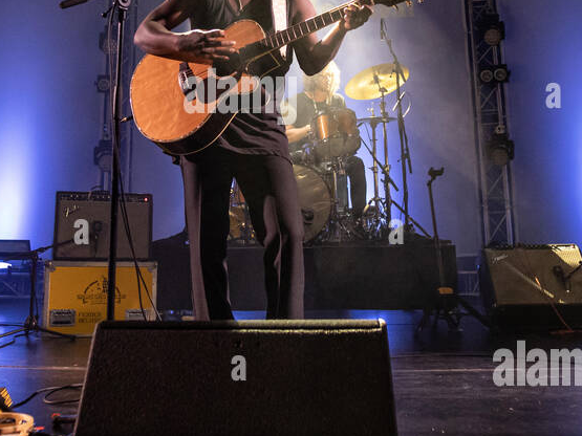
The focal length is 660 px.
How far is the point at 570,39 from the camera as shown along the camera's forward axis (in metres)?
9.96

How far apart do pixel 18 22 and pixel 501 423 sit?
909cm

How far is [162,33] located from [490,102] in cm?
790

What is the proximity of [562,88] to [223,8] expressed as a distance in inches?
323

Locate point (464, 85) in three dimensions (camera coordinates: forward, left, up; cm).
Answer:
(1015, -262, 206)

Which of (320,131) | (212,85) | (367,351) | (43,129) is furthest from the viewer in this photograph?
(43,129)

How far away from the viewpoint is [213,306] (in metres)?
2.88

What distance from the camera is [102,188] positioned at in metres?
9.36

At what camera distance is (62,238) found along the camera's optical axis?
615 cm

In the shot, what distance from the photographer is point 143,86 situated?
324cm

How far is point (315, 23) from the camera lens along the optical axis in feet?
9.96

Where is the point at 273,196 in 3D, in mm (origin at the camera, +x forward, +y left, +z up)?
(2866, 84, 102)

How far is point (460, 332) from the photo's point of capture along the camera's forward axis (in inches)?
247

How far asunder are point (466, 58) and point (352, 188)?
12.1 ft

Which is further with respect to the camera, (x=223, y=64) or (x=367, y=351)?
(x=223, y=64)

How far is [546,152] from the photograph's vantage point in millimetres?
10019

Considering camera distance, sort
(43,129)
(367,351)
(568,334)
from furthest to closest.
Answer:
(43,129) → (568,334) → (367,351)

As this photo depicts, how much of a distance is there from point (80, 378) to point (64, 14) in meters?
7.69

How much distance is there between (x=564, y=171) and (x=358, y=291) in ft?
15.6

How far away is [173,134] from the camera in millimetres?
2896

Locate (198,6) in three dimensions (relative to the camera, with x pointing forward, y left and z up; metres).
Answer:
(3.09, 0.45, 1.03)
